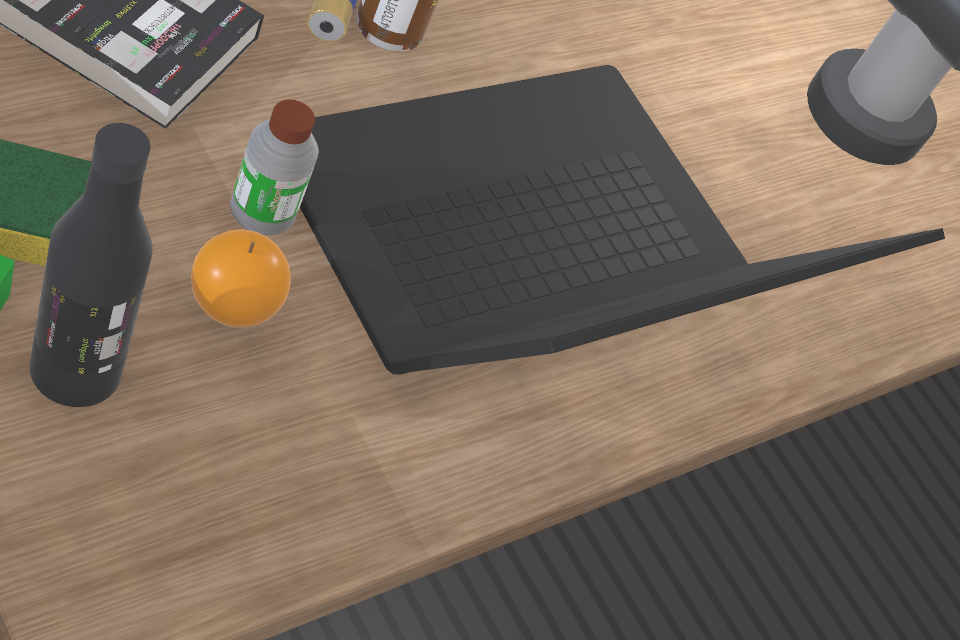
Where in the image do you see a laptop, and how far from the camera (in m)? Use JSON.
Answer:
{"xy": [526, 223], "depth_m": 1.218}

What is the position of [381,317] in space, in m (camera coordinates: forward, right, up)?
(1.121, -0.071, 0.002)

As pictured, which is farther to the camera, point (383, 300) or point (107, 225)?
point (383, 300)

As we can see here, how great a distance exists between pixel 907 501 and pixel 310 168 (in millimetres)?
1317

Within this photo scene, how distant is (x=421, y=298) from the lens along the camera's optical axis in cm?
114.1

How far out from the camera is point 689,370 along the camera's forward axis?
3.943ft

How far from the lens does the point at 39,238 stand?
1.04 m

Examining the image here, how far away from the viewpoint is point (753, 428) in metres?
1.19

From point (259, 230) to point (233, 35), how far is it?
17.7 centimetres

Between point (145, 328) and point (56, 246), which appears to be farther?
point (145, 328)

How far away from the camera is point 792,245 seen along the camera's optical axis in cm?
131.9

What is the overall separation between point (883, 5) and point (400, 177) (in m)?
0.63

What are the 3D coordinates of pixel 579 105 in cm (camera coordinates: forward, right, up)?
(131.7, 8.5, 18.3)

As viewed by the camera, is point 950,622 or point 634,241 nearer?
point 634,241

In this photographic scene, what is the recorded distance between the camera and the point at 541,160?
126.5cm

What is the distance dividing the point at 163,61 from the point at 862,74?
2.044 feet

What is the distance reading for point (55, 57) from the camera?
1178 millimetres

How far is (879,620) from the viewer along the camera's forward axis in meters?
2.02
